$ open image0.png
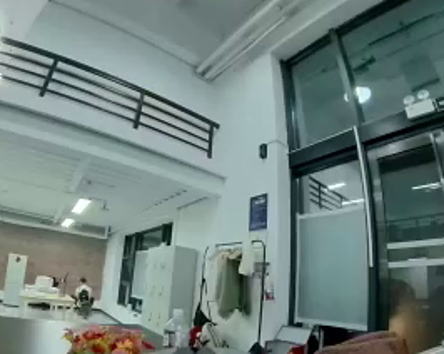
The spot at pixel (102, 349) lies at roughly 1.1 ft from the camera.
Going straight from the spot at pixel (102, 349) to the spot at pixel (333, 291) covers 8.9 ft.
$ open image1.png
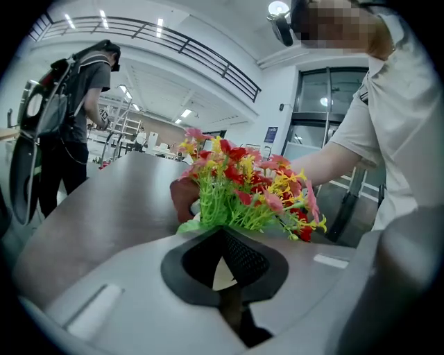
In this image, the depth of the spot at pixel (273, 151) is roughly 7.9 ft.
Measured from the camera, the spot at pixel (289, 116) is 7.5 ft away.
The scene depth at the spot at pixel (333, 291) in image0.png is 8.1 ft.
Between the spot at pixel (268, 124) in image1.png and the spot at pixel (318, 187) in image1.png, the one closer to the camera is the spot at pixel (318, 187) in image1.png.
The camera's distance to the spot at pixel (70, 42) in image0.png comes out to 10.7 ft.
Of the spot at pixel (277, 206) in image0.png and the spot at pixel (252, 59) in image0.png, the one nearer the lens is the spot at pixel (277, 206) in image0.png.
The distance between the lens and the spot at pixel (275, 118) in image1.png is 8.1 ft.
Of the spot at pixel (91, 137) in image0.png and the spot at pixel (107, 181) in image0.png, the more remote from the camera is the spot at pixel (107, 181) in image0.png.
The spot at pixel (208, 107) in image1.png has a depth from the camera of 11.7 ft.
